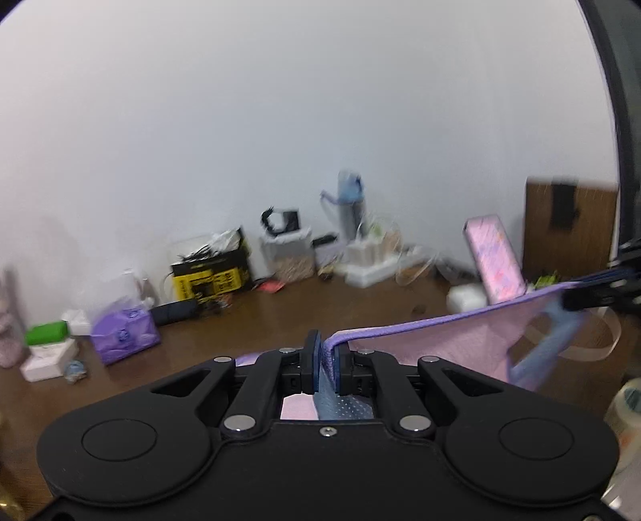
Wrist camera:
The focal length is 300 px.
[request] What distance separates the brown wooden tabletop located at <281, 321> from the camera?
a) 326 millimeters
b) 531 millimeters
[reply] b
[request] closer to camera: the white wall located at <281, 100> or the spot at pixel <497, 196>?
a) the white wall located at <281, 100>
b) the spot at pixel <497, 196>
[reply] a
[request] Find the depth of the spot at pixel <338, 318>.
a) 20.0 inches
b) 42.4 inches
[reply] a
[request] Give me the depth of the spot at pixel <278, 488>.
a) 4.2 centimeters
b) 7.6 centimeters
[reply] a
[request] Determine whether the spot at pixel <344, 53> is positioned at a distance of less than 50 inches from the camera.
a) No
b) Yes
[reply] b
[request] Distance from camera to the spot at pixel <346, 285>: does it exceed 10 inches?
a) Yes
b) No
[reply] a
